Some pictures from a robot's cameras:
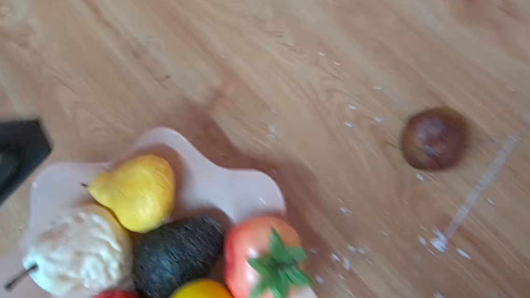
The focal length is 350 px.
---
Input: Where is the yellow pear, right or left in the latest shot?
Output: left
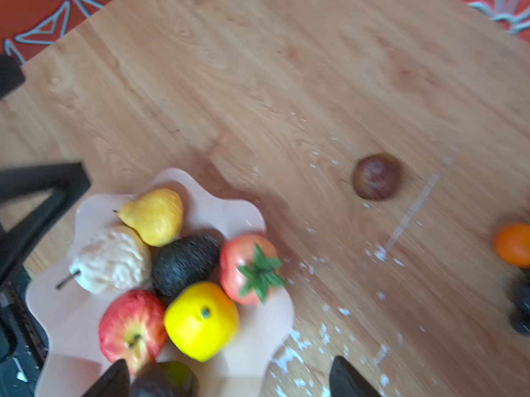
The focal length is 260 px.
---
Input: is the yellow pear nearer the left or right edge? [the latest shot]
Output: left
